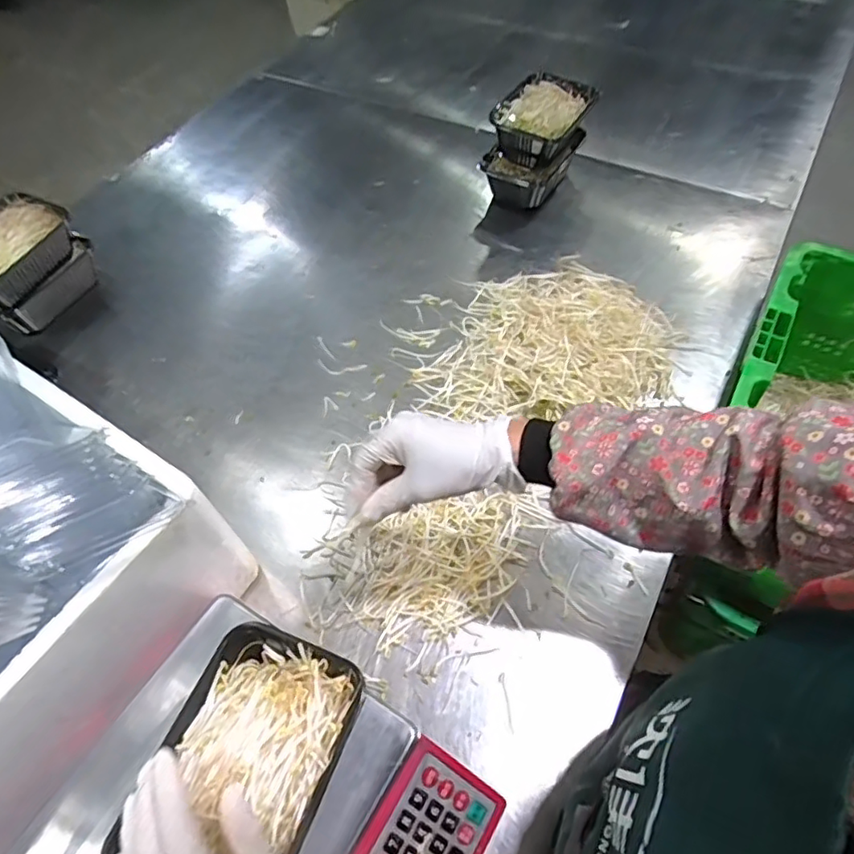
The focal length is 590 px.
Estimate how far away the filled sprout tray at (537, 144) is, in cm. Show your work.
Edge pixels: (508, 158), (583, 83)
Actual span ≈ 16.7 cm
Span in the image = √((583 − 508)² + (158 − 83)²) = 106 px
Distance = focal length × actual span ÷ span in the image = 590 × 16.7 ÷ 106 = 93.0 cm
